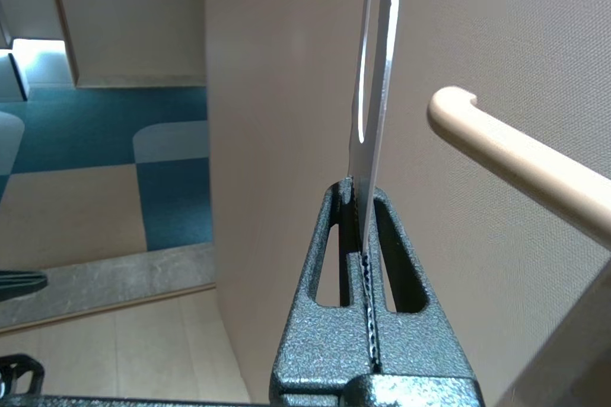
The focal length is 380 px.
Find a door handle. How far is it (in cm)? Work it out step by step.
Pixel: (559, 188)
Endpoints: (553, 212), (581, 164)
Span in the image = √((581 - 553)² + (212 - 164)²) = 56 px
True span ≈ 1.8 cm
Depth = focal length · true span / span in the image = 380 · 1.8 / 56 = 12.2 cm
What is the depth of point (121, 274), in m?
1.33
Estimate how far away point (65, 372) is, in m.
1.06
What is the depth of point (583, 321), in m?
0.19
